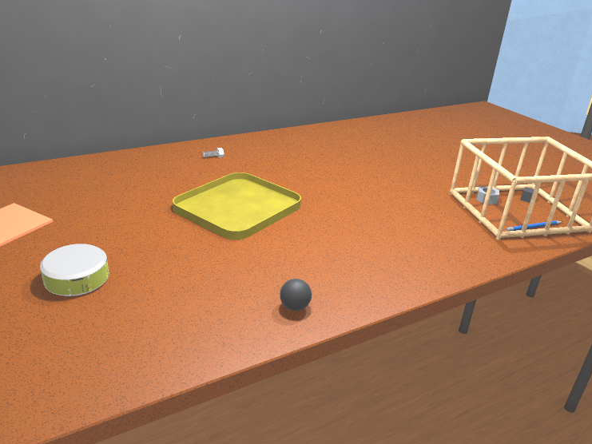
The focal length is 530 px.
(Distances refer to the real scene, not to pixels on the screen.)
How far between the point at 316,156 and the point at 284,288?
1.815ft

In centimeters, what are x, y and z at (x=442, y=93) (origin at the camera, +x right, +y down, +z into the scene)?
(43.4, -38.3, 156.0)

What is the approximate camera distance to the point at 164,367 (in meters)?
0.60

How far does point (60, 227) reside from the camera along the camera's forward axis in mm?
858

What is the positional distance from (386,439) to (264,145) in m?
0.81

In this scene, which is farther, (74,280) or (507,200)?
(507,200)

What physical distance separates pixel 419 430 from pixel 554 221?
70.7cm

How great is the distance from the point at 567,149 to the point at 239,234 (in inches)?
25.01

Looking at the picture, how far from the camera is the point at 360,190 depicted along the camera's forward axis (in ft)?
3.42

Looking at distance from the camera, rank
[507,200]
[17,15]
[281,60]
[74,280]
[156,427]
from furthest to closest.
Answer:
[156,427] → [281,60] → [17,15] → [507,200] → [74,280]

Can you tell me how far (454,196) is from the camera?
3.379 feet

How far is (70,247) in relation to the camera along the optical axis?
2.442ft

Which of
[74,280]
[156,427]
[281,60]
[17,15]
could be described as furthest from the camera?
[156,427]

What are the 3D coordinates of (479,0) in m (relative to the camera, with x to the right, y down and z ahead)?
(0.513, -0.620, 1.469)

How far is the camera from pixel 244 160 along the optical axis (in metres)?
1.14

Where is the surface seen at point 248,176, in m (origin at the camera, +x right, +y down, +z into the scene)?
(-0.094, -0.090, 1.043)

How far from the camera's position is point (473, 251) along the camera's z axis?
86.4 cm

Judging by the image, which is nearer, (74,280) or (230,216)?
(74,280)

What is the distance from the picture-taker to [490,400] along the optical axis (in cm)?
148.1

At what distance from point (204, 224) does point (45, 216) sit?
26.5 cm

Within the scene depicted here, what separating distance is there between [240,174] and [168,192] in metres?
0.15

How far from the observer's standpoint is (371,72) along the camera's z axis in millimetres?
1395

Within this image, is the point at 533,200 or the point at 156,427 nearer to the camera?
the point at 533,200
